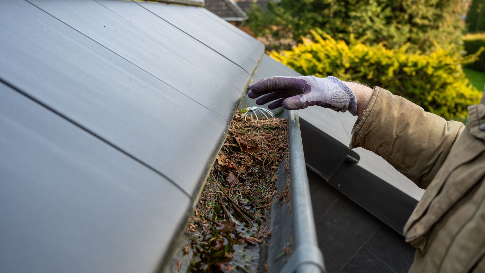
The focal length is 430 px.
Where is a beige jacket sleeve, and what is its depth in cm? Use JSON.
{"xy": [405, 136], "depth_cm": 87.7}
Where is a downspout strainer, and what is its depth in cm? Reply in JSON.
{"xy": [256, 113], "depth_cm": 99.1}
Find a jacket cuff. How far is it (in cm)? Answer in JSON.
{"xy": [363, 121], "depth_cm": 89.1}
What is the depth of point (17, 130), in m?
0.530
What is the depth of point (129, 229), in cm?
50.4
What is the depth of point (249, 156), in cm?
82.5
